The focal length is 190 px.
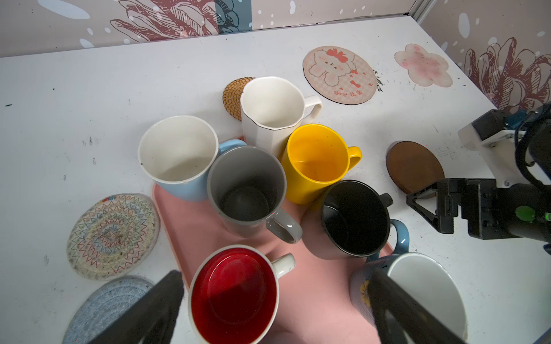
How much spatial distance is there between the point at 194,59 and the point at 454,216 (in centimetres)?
51.3

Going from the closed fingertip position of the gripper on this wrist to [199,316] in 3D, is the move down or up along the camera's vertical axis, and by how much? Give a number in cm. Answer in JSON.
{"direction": "down", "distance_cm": 8.6}

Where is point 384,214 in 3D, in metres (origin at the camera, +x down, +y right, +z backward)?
(0.051, 0.129, -0.226)

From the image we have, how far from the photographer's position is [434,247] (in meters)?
0.318

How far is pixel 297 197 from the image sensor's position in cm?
28.2

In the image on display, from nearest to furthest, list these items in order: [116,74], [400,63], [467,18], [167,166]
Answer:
[167,166] < [116,74] < [400,63] < [467,18]

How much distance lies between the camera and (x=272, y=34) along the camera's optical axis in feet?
1.596

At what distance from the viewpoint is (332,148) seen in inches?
10.64

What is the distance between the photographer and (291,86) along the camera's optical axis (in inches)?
10.36

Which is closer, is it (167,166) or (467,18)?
(167,166)

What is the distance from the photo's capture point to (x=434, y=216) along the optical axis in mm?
268

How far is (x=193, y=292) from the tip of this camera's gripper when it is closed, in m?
0.132

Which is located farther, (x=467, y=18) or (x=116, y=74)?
(x=467, y=18)

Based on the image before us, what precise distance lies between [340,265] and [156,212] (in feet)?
0.909

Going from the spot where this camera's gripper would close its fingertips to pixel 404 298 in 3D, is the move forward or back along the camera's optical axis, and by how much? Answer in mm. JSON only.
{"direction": "back", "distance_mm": 21}

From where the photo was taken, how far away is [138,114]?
34.3 cm

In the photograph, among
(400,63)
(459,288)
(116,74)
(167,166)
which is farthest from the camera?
(400,63)

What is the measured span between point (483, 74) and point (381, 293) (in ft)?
2.519

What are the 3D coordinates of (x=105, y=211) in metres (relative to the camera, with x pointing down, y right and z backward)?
(0.057, -0.236, -0.271)

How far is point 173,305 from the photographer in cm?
8.7

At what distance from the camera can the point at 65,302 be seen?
230 mm

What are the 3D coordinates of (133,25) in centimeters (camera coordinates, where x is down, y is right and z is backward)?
(-28.8, -30.5, -41.8)

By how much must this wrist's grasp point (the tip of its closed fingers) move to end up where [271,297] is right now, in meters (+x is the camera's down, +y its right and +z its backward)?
(0.080, -0.002, -0.116)

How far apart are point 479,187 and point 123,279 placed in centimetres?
44.5

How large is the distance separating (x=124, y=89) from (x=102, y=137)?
0.100 m

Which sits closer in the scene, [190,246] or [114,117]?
[190,246]

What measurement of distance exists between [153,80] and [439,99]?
25.25 inches
